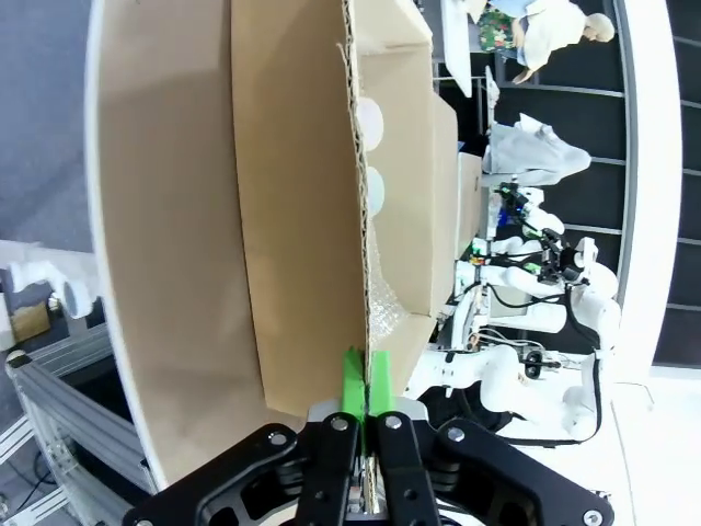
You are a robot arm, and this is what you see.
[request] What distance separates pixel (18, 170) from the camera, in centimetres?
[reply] roughly 73.4 cm
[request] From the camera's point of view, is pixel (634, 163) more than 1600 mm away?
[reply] yes
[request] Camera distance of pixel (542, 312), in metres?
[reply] roughly 4.197 m
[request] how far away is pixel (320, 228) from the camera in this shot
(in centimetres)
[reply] roughly 23.8 cm
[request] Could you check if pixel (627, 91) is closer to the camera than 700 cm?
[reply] yes
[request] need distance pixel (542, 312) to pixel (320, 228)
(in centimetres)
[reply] roughly 457.9 cm
